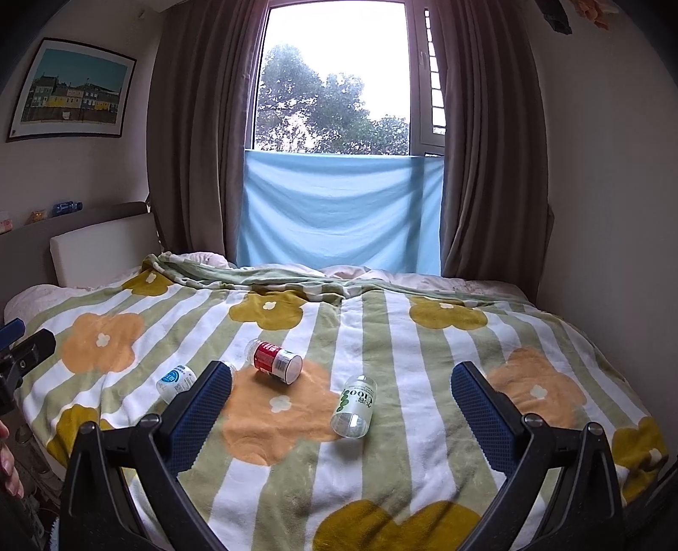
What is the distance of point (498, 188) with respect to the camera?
42.31 inches

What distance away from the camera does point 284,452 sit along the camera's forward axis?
30.9 centimetres

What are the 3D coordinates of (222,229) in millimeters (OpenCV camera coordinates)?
(-524, -211, 1072)

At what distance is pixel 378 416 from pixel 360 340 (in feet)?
0.759

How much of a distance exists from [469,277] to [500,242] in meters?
0.282

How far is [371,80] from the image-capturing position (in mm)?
1209

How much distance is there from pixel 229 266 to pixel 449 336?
2.608 feet

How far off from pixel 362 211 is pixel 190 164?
0.850 m

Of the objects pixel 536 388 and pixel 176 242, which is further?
pixel 176 242

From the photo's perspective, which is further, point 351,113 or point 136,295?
point 351,113

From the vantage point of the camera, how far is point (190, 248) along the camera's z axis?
3.393 ft

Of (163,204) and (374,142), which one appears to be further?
(374,142)

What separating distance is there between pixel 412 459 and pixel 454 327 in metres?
0.390

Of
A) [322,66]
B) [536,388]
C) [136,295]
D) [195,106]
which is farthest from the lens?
[322,66]

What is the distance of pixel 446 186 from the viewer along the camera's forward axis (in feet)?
3.753

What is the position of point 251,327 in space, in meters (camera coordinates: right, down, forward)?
(-0.229, 0.136, 0.646)

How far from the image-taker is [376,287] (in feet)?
2.683

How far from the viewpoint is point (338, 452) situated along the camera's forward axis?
1.022 ft

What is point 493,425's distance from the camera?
6.7 cm

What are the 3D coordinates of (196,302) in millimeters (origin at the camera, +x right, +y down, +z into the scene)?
(-448, 81, 723)

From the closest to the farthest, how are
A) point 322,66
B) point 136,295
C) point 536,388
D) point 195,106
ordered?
point 536,388 < point 136,295 < point 195,106 < point 322,66

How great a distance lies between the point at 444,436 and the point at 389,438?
9.0cm

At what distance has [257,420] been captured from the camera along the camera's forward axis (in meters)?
0.367
